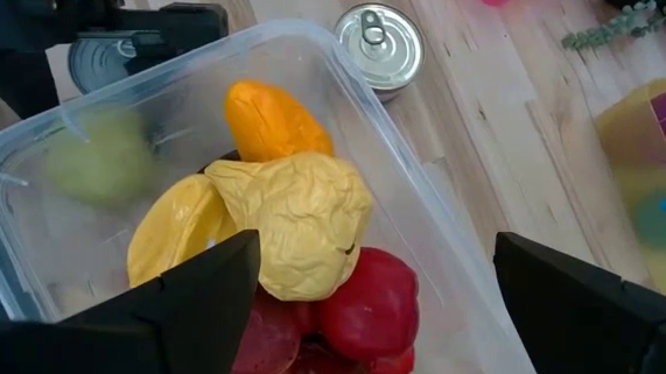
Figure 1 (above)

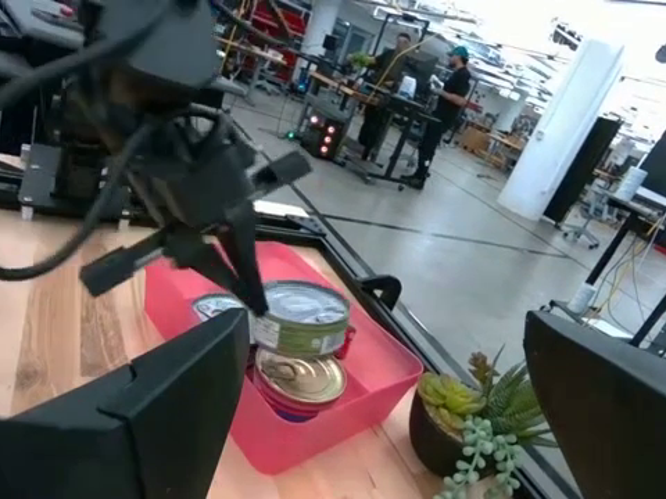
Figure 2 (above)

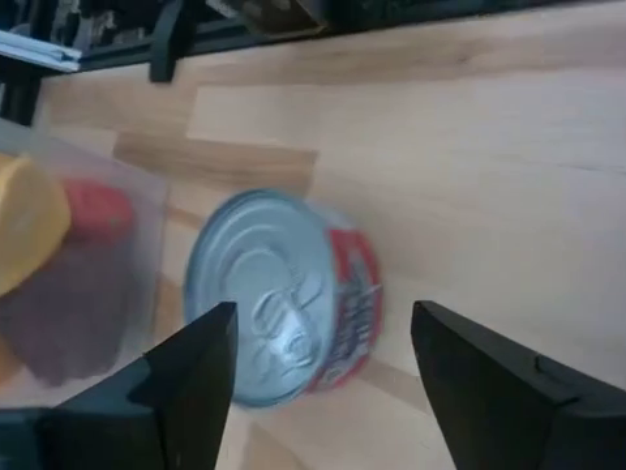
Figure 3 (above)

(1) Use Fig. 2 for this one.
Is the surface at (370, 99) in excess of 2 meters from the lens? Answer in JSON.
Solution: {"answer": true}
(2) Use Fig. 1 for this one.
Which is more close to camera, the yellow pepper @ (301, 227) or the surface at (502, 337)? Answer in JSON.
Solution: {"answer": "yellow pepper @ (301, 227)"}
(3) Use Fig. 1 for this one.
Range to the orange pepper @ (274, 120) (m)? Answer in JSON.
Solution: {"answer_m": 0.197}
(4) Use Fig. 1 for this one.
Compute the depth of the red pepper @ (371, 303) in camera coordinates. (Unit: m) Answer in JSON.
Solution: {"answer_m": 0.199}
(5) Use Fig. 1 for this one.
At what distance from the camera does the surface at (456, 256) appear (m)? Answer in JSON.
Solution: {"answer_m": 0.343}
